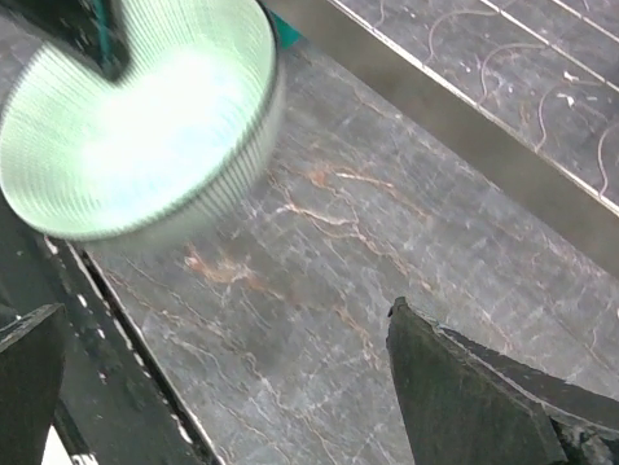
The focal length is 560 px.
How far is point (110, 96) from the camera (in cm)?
23.4
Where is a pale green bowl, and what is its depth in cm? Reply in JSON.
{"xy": [134, 157], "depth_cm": 22.7}
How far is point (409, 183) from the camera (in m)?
0.33
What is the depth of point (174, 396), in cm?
26.0
